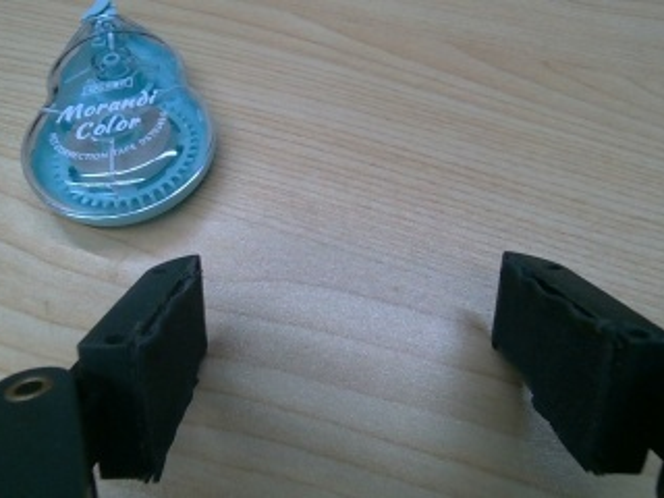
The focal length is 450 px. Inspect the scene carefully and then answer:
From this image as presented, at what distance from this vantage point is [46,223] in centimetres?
12.0

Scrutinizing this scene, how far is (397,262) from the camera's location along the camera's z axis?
11.9 centimetres

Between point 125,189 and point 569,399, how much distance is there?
107 millimetres

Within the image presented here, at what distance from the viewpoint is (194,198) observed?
0.127 meters

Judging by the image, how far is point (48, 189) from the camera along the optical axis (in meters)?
0.112

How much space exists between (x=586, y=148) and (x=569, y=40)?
5.4cm

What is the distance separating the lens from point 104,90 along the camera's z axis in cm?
12.4

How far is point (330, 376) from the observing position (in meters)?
0.103

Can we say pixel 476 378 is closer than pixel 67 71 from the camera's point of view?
Yes

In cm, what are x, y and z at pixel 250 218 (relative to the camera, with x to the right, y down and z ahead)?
(-2.3, -0.8, 12.4)

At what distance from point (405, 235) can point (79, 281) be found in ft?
0.283

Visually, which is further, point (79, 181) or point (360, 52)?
point (360, 52)

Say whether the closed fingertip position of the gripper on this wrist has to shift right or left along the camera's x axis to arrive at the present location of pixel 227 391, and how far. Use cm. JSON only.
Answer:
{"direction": "left", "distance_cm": 2.7}

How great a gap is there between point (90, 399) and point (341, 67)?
134mm

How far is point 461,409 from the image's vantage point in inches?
3.96

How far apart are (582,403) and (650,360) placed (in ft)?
0.039

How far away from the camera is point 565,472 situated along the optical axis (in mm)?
95

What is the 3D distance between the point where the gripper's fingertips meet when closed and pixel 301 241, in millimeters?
18

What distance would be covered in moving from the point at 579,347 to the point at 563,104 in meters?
0.110

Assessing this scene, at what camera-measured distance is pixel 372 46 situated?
0.538ft

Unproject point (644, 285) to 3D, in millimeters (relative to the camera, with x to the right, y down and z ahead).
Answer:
(80, 9, 119)

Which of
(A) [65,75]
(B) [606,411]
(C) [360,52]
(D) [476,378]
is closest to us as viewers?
(B) [606,411]

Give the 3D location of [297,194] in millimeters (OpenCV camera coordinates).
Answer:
(-10, -16, 129)

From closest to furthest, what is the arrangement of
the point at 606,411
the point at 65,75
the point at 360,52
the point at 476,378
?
the point at 606,411 < the point at 476,378 < the point at 65,75 < the point at 360,52

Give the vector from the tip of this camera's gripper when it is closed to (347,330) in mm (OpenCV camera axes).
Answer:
(0, 11, -4)

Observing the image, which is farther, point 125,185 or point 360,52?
point 360,52

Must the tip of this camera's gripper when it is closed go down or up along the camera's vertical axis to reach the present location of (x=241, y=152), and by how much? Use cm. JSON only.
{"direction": "up", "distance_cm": 3.8}
